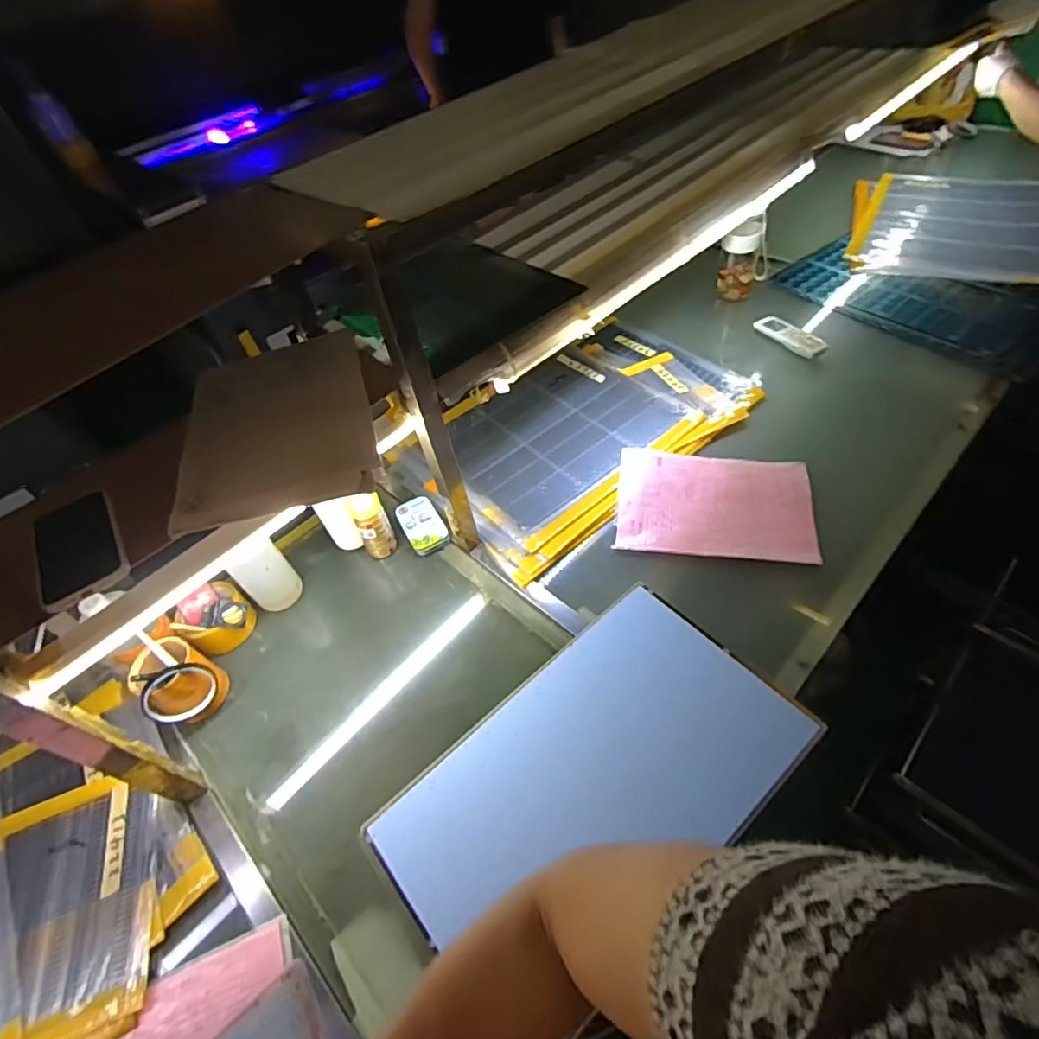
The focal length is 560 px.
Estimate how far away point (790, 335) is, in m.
1.133
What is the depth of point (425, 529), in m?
0.926
